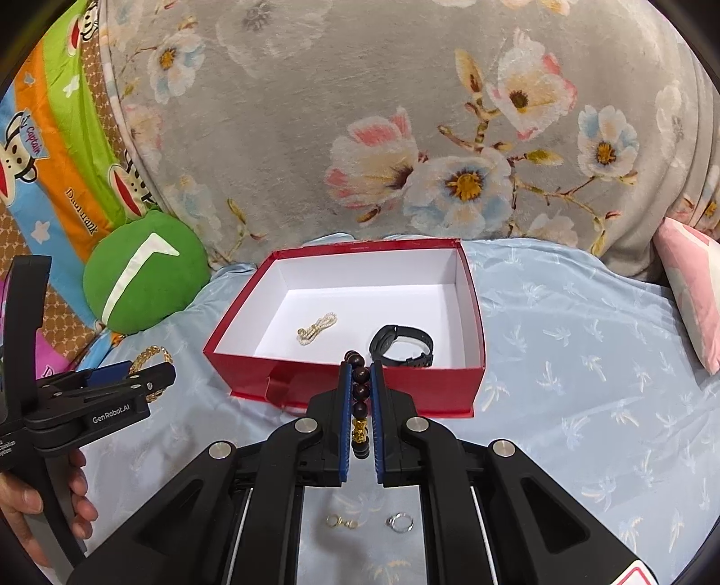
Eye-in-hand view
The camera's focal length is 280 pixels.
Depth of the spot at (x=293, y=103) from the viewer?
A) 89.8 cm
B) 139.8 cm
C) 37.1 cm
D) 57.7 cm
C) 37.1 cm
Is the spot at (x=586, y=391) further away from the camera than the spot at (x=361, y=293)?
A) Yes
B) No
B) No
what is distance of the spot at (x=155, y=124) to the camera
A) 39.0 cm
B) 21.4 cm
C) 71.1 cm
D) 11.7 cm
A) 39.0 cm
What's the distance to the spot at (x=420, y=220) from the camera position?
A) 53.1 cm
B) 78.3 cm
A) 53.1 cm
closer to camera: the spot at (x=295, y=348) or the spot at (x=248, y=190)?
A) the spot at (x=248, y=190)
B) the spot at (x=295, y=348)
B) the spot at (x=295, y=348)
